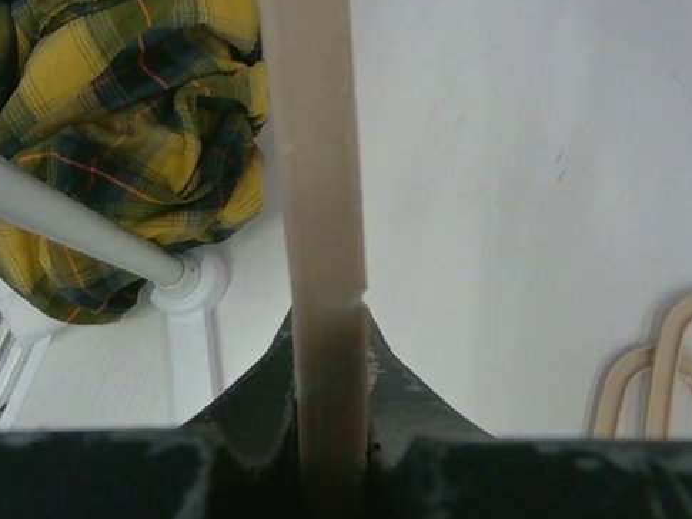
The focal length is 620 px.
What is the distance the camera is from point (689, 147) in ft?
1.509

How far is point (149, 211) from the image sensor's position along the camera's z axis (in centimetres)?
39.0

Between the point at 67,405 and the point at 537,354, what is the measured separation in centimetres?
35.3

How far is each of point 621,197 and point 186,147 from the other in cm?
31.5

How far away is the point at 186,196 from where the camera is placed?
38.8 cm

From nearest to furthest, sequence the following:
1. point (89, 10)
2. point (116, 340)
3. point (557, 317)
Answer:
point (89, 10) → point (557, 317) → point (116, 340)

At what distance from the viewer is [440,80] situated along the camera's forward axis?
493 mm

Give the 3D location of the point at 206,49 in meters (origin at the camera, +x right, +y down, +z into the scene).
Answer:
(-0.095, -0.143, 0.412)

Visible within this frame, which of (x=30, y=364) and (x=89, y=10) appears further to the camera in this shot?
(x=30, y=364)

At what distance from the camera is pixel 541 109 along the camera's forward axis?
0.479 metres

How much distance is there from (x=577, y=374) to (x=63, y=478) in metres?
0.446

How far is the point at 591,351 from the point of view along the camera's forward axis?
43.9 centimetres

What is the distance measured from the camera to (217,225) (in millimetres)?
423

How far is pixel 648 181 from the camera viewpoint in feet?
1.505

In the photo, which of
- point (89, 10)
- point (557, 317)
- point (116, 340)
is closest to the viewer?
point (89, 10)

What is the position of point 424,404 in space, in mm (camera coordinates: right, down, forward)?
(11, 20, 88)

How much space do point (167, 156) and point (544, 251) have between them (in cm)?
27.5

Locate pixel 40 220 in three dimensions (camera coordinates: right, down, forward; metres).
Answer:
(-0.141, -0.018, 0.283)

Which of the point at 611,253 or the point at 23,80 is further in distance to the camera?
the point at 611,253

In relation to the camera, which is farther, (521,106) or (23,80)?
(521,106)

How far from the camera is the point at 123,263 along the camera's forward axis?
1.207 ft

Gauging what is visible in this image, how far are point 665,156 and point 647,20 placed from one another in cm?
11.5

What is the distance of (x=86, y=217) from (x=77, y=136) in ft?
0.285
